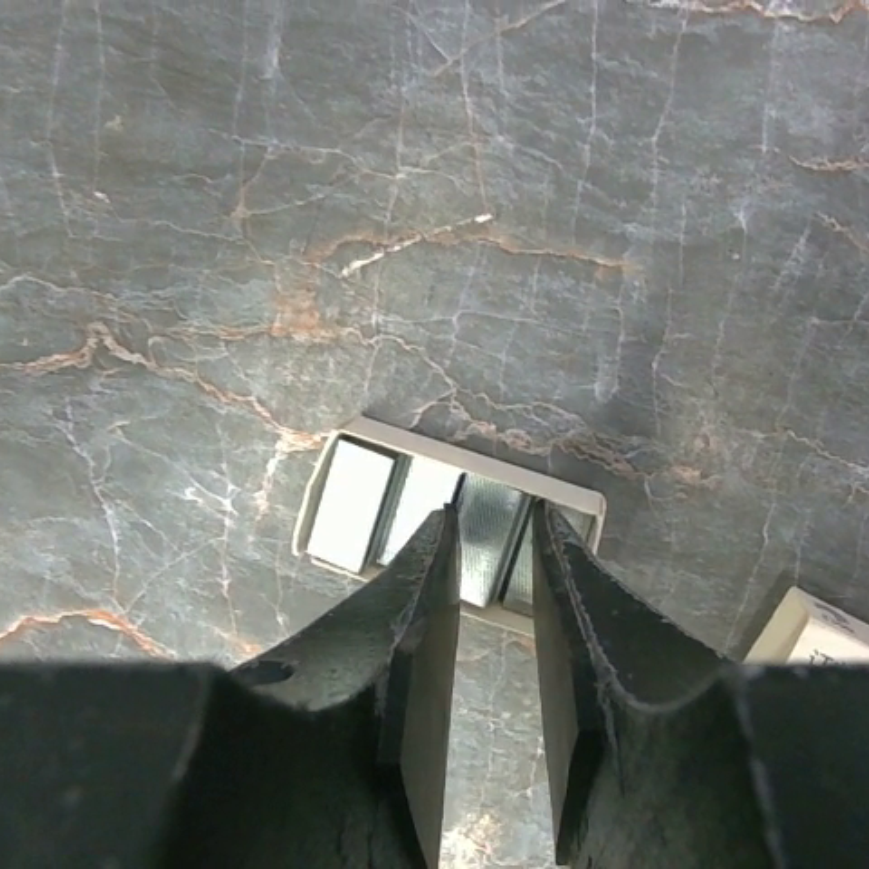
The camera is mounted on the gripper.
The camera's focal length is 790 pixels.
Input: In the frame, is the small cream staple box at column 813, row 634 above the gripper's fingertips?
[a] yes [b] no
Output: b
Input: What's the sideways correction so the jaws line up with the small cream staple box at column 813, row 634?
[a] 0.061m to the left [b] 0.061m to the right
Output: b
